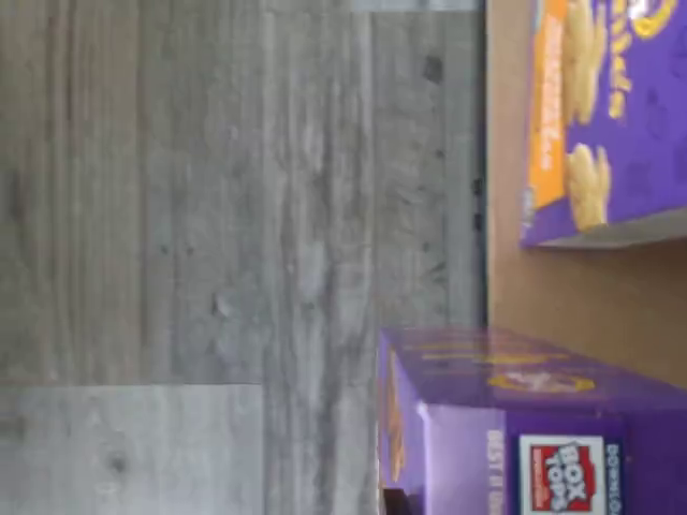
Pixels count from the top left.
[INFO] the surface at (251,184) distance to camera: 43cm
[INFO] distance from the surface at (251,184) to the surface at (569,89): 22cm
[INFO] the surface at (180,264) observed depth: 43cm
[INFO] the surface at (520,256) depth from viewpoint: 36cm
[INFO] farther one between the surface at (144,180) and the surface at (569,89): the surface at (144,180)
[INFO] the surface at (149,173) camera depth: 43cm
[INFO] 3D dist the surface at (520,256) to the surface at (128,21): 30cm
